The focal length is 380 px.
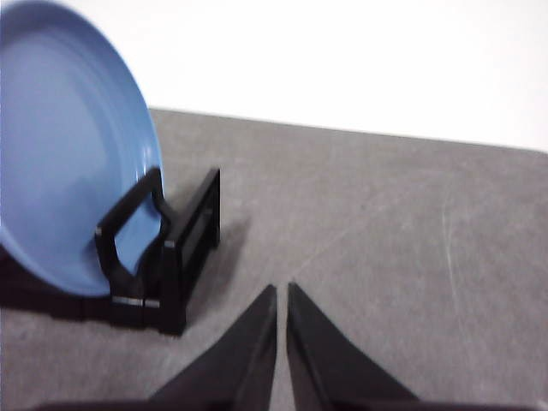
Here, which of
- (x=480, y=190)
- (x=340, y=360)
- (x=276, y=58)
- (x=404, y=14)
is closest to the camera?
(x=340, y=360)

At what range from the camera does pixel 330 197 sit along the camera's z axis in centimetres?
47.5

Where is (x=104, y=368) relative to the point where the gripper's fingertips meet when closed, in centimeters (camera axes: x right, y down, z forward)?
(-11.3, 7.5, 12.3)

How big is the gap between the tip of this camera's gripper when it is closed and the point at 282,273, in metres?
0.220

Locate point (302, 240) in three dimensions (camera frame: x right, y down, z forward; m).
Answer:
(0.022, 0.036, 0.388)

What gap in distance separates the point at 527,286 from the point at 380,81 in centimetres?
42.7

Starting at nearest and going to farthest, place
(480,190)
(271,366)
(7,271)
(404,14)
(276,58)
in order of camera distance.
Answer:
1. (271,366)
2. (7,271)
3. (480,190)
4. (404,14)
5. (276,58)

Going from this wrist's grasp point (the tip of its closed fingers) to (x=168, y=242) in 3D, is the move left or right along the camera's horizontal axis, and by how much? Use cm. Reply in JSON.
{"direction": "left", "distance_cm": 7.0}

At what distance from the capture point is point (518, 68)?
634 millimetres

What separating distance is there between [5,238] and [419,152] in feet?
1.935

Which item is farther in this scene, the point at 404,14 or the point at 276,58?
the point at 276,58

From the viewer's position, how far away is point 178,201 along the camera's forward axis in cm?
43.6

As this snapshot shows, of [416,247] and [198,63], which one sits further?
[198,63]

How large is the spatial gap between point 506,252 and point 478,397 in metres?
0.201

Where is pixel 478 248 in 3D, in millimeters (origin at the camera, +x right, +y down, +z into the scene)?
(205, 46, 403)

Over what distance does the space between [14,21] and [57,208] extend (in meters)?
0.119

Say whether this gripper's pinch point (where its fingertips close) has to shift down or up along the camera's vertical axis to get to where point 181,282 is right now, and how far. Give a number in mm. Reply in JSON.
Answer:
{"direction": "down", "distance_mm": 22}

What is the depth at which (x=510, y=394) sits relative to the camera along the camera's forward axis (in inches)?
10.02

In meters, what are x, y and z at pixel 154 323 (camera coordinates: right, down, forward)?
(-0.089, 0.084, 0.273)

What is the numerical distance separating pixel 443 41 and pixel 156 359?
2.054 feet

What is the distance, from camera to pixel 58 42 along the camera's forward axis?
27.5 centimetres

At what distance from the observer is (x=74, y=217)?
28.2cm

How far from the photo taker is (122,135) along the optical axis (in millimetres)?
344

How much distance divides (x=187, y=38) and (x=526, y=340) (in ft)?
2.109

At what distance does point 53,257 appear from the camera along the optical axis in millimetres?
251

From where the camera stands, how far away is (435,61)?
2.110 ft

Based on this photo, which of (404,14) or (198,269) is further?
(404,14)
